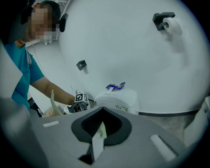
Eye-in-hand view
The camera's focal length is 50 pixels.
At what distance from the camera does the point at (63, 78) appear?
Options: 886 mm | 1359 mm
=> 1359 mm
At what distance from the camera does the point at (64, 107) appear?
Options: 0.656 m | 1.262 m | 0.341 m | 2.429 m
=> 1.262 m
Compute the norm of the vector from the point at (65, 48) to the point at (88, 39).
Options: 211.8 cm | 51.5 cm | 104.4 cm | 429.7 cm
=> 104.4 cm
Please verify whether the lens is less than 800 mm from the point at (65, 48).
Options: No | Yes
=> No
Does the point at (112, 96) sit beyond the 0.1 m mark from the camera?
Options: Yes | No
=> Yes
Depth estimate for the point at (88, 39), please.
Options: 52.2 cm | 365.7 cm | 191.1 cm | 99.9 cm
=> 52.2 cm
